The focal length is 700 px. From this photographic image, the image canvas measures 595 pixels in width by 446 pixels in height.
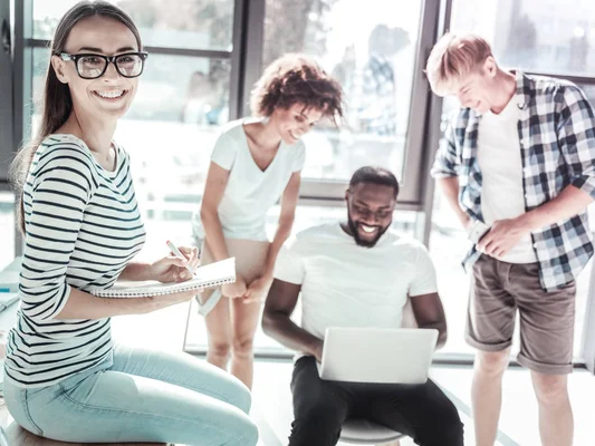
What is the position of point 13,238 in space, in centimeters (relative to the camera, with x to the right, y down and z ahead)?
(-134, 7, 331)

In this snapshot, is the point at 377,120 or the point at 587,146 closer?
the point at 587,146

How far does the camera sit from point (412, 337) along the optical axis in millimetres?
1957

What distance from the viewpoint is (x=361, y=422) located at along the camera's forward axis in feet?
6.67

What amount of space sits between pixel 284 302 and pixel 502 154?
898 mm

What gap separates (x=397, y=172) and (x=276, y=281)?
4.51 feet

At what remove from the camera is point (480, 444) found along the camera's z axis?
257 centimetres

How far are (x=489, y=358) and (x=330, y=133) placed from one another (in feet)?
4.62

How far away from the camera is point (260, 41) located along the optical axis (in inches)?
126

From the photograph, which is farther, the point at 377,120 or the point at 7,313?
the point at 377,120

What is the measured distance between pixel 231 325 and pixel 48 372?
4.49 feet

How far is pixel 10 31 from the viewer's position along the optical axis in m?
3.06

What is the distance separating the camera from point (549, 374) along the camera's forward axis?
7.85 feet

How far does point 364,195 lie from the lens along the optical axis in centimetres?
230

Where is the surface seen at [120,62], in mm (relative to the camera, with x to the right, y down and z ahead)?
(-370, -334, 1460)

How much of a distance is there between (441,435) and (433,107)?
1862 millimetres

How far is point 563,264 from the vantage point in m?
2.34

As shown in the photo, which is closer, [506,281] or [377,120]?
[506,281]

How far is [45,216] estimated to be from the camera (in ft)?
4.13

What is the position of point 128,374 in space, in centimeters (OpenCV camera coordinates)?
(-36, 32, 150)

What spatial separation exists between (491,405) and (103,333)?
1603 mm
